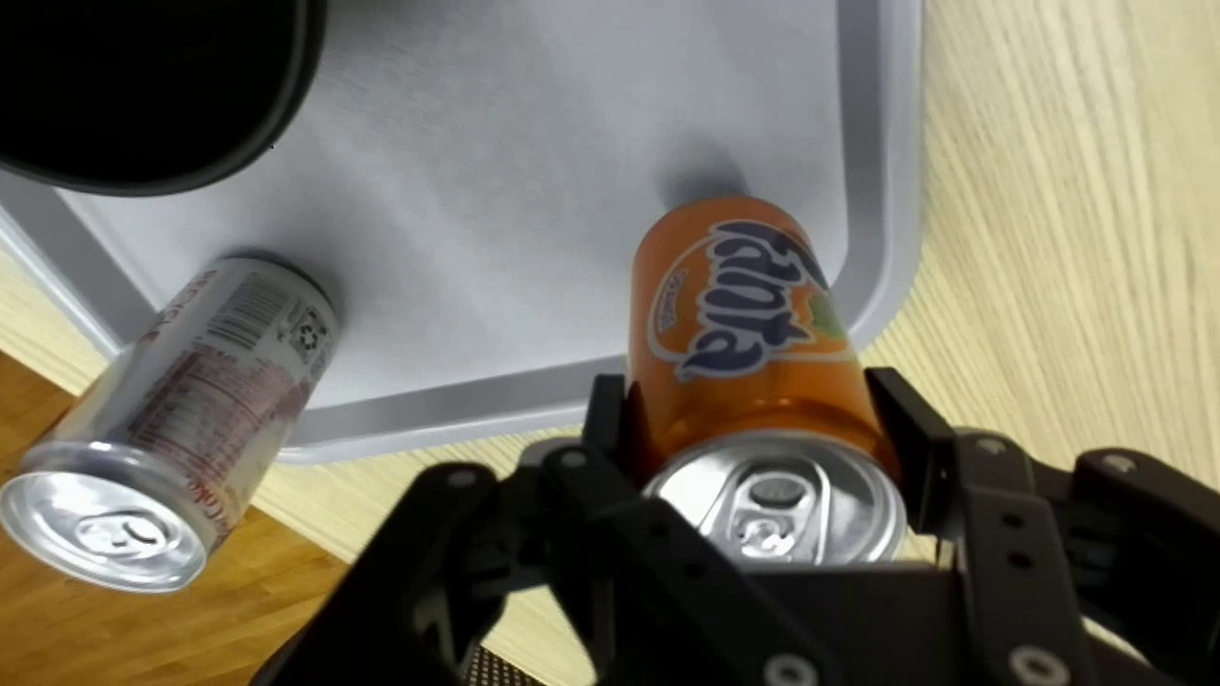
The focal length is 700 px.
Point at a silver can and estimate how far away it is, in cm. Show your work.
Position in the image: (125, 498)
Opposite edges: (107, 369), (258, 483)
Size in pixels = √((258 - 107)² + (483 - 369)²) = 189 px
Actual size ≈ 5.4 cm
Distance from the camera = focal length × actual size / size in pixels = 700 × 5.4 / 189 = 20.0 cm
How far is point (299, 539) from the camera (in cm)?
159.7
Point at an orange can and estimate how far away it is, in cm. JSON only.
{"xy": [764, 453], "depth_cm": 13.1}
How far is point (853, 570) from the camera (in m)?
0.093
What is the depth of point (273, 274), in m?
0.248
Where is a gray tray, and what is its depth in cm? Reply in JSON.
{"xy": [510, 127], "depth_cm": 22.5}
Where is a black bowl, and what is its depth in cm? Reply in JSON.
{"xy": [154, 87], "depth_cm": 19.1}
